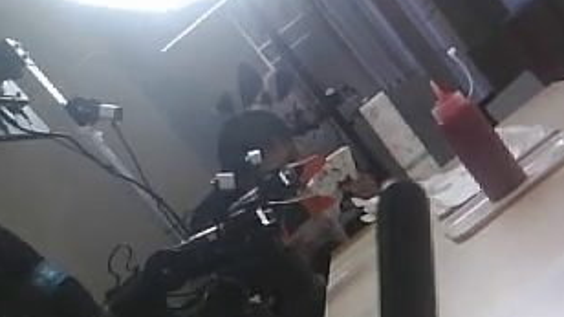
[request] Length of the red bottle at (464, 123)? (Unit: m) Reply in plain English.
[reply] The estimated length of the red bottle at (464, 123) is 0.202m.
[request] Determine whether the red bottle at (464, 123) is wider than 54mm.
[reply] Yes
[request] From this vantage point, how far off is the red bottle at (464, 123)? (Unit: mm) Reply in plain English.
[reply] In camera coordinates, the red bottle at (464, 123) has a depth of 1402mm.
